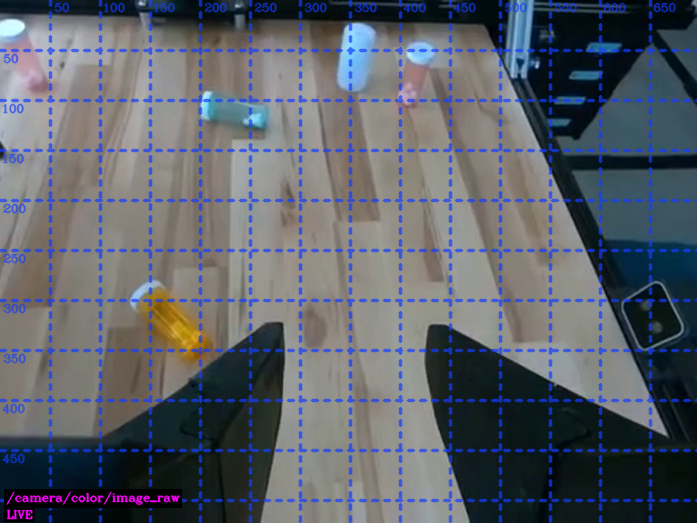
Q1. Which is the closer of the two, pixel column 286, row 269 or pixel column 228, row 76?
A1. pixel column 286, row 269

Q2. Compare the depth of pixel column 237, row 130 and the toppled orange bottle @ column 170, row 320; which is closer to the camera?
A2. toppled orange bottle @ column 170, row 320

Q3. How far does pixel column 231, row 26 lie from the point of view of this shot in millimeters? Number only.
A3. 535

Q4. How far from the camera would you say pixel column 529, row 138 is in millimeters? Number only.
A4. 494

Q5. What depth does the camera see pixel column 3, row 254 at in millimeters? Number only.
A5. 352

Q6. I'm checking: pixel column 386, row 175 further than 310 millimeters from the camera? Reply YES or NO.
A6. YES

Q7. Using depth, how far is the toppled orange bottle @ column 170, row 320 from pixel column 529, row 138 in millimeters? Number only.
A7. 392

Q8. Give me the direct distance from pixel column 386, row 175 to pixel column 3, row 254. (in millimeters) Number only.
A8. 329

